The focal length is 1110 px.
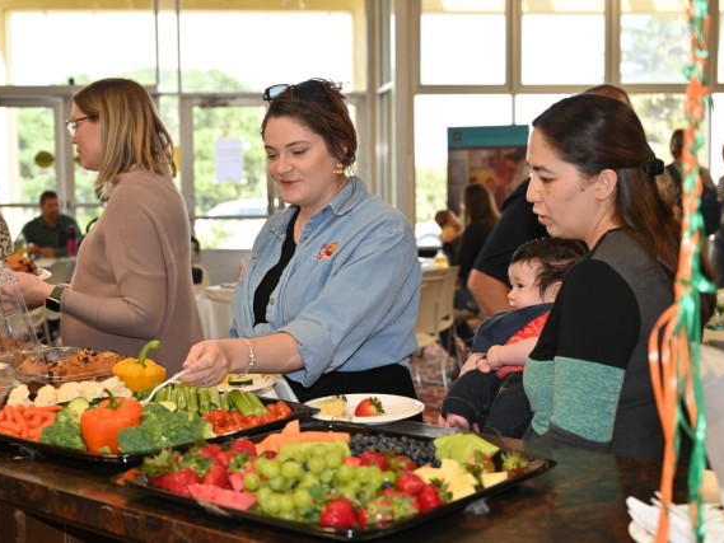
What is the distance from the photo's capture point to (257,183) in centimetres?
1290

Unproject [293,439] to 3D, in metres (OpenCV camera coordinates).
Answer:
(-0.12, 0.29, 1.89)

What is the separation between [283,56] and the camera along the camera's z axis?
42.3ft

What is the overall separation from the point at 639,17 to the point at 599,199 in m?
10.8

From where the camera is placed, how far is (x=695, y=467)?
37.3 inches

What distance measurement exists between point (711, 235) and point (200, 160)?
5729mm

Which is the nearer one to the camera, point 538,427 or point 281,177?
point 538,427

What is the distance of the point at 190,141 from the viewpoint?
41.8ft

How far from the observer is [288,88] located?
279 centimetres

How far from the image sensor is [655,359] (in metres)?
0.93

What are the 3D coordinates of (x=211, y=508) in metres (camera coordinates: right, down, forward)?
(-0.22, 0.34, 1.59)

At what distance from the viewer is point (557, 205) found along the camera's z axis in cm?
215

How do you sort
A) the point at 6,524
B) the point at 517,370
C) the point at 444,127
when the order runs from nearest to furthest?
1. the point at 6,524
2. the point at 517,370
3. the point at 444,127

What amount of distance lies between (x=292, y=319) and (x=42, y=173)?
1072 centimetres

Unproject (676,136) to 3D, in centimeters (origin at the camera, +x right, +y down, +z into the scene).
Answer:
(214, -92, 752)

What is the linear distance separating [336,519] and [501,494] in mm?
354

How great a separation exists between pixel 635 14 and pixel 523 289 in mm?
10086

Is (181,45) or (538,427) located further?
(181,45)

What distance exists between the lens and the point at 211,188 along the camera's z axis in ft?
42.2

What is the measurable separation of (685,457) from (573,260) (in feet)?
3.04

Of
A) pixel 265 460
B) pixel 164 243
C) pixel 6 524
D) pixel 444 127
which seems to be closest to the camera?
pixel 265 460

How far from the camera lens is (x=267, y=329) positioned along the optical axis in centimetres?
279

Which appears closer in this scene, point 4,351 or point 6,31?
point 4,351
